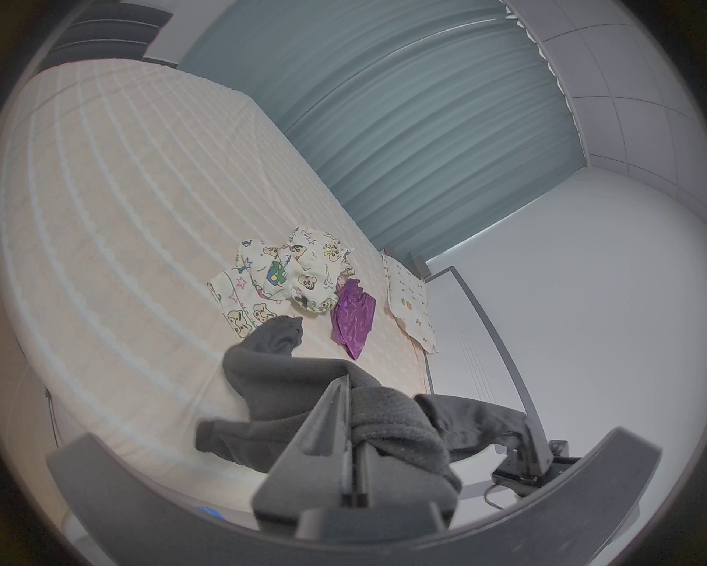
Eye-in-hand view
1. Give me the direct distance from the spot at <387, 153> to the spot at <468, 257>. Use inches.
42.9 inches
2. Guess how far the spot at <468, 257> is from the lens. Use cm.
147.6 centimeters
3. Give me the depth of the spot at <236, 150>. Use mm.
514 millimeters
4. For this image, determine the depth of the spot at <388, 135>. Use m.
1.249 meters
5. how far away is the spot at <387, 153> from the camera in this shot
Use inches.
52.5 inches
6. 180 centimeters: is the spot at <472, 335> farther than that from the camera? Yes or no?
No
